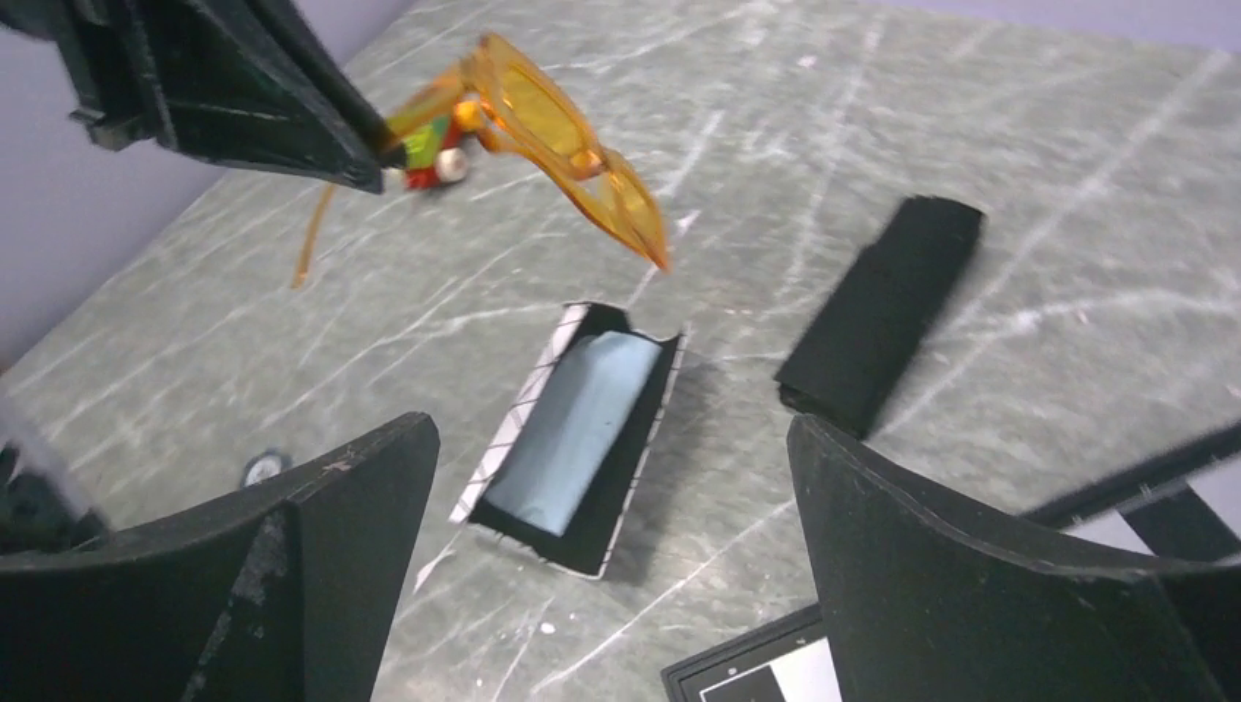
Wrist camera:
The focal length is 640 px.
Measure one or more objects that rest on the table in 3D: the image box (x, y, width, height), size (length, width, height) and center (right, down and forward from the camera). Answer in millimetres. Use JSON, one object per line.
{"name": "open glasses case", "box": [449, 303, 239, 276], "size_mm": [161, 93, 37], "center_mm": [-21, 47, 391]}

